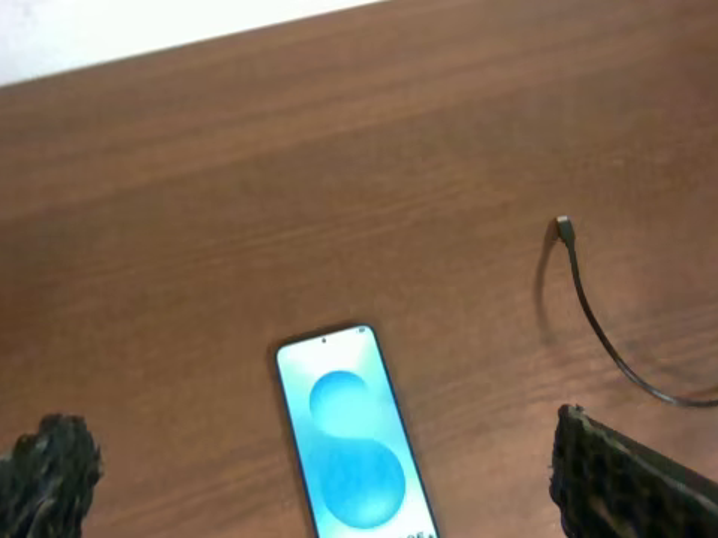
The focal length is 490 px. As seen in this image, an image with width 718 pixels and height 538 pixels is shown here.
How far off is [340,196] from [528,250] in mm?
159

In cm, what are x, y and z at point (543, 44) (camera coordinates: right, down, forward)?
(18.1, -22.2, 49.0)

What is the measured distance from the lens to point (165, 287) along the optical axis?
37.0 cm

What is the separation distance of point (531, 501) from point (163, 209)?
1.152 feet

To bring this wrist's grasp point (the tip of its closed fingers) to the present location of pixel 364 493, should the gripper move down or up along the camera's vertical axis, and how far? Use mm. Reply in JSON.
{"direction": "down", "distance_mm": 113}

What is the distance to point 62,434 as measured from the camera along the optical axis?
3.23 inches

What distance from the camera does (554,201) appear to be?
0.420 m

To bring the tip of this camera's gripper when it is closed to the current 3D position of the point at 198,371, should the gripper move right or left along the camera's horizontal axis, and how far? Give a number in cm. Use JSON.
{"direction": "left", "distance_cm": 11.0}

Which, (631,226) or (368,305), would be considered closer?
(368,305)

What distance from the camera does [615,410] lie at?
1.162 feet

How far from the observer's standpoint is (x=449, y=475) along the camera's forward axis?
1.083ft

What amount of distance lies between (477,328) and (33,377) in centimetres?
33.1

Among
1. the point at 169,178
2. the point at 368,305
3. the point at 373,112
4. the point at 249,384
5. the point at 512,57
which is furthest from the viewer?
the point at 512,57

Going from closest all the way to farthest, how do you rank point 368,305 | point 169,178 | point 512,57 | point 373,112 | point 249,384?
1. point 249,384
2. point 368,305
3. point 169,178
4. point 373,112
5. point 512,57

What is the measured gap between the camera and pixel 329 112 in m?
0.443

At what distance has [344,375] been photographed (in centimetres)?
34.3

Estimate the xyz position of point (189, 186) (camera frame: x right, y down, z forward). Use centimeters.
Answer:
(-14.5, -7.1, 40.7)

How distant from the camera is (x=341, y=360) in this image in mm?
346

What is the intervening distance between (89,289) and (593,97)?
475 mm

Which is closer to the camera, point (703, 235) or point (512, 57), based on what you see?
point (703, 235)

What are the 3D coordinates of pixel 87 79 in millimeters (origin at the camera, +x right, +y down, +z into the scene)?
(-259, -181, 445)

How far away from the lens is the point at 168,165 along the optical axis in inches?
16.28

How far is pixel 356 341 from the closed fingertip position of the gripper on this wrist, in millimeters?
258

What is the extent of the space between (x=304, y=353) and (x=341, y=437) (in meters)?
0.063

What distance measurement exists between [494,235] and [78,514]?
0.363 m

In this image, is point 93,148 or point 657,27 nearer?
point 93,148

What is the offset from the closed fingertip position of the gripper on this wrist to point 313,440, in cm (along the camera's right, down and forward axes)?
(-2.4, 8.2, 23.2)
